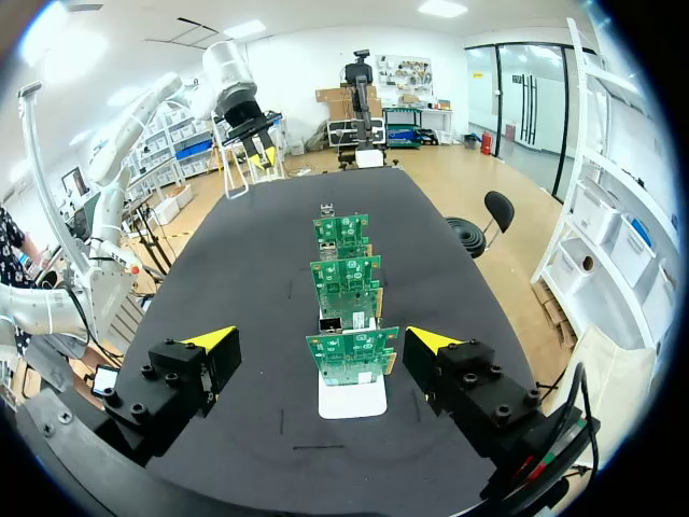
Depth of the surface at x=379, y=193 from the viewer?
It's roughly 24.7 inches from the lens.
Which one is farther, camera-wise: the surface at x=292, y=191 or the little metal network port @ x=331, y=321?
Looks like the surface at x=292, y=191.
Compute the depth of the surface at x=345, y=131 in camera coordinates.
It's about 107.5 inches away.
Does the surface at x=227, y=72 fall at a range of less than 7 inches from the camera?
Nope.
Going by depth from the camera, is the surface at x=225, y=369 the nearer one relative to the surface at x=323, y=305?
Yep.
